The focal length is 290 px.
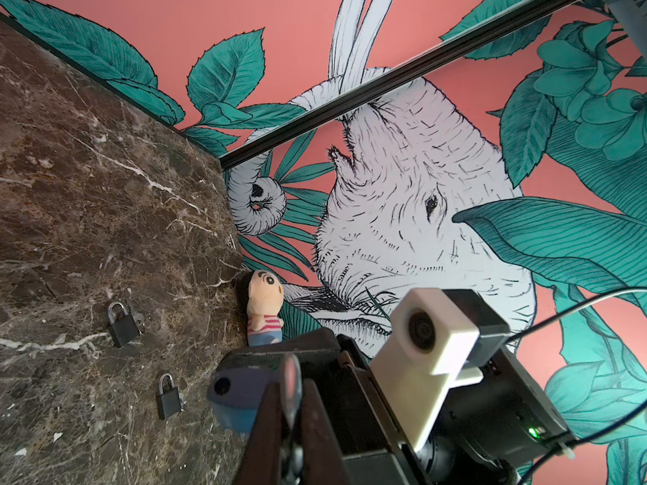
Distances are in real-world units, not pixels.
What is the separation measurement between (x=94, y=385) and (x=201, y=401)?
185mm

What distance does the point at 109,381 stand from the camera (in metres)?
0.311

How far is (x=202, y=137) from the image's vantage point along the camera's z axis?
2.320 feet

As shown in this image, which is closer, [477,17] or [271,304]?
[271,304]

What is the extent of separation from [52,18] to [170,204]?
0.960 feet

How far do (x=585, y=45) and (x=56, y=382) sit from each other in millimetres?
1052

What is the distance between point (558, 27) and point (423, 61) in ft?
0.902

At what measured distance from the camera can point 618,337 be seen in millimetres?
622

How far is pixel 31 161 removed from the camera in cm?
28.7

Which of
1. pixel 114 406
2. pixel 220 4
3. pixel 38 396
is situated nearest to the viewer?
pixel 38 396

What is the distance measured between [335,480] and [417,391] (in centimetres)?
12.6

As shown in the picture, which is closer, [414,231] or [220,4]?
[220,4]

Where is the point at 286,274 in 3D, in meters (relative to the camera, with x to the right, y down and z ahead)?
(-0.106, 0.080, 0.780)

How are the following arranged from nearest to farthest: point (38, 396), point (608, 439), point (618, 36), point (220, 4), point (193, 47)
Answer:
point (38, 396) < point (220, 4) < point (193, 47) < point (608, 439) < point (618, 36)

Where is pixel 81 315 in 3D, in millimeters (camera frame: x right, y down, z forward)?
(-277, 78, 299)

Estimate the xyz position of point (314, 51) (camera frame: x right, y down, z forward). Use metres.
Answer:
(-0.021, -0.376, 0.595)

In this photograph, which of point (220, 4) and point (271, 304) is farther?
point (271, 304)

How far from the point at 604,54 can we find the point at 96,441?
1.062 meters

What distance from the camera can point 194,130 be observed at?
67.2 cm

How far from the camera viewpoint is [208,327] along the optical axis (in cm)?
51.1

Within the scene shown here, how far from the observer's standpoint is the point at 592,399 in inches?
24.66

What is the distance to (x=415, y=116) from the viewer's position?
0.743m

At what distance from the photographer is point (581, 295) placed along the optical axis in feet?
2.094
